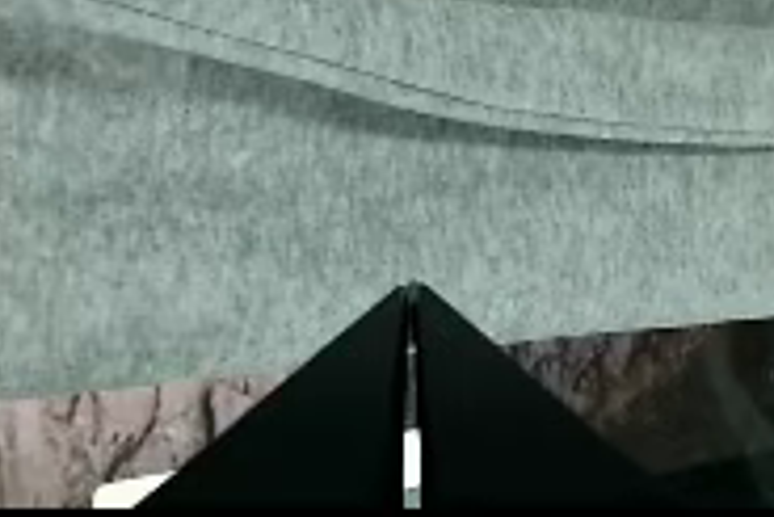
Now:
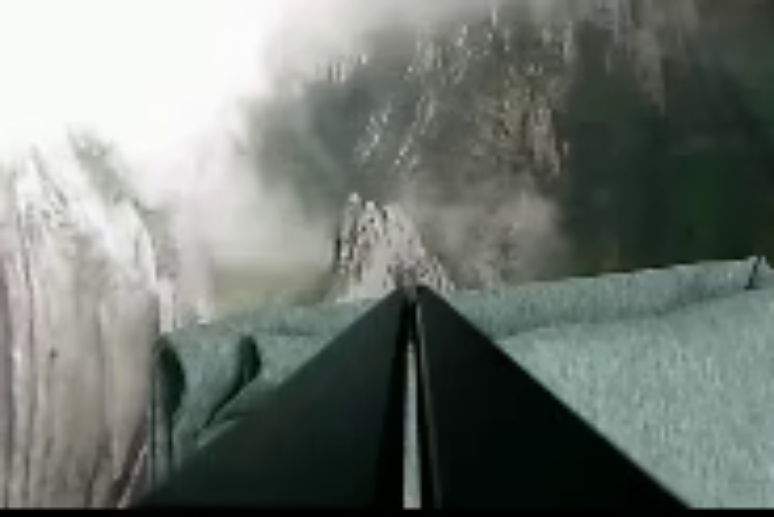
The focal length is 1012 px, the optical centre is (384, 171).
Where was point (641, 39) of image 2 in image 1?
out of view
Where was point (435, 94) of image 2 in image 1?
out of view
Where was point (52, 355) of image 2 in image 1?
out of view
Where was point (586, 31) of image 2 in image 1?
out of view
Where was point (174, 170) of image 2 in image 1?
out of view
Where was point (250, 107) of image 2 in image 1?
out of view
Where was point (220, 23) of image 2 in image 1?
out of view
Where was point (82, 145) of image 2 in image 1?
out of view
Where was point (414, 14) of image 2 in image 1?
out of view
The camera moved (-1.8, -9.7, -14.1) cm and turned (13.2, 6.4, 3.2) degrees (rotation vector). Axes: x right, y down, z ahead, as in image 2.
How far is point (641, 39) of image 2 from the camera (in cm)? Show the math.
In image 1: out of view, so can't triangulate
Depth: about 47.8 cm
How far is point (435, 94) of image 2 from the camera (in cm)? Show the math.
In image 1: out of view, so can't triangulate
Depth: about 42.5 cm
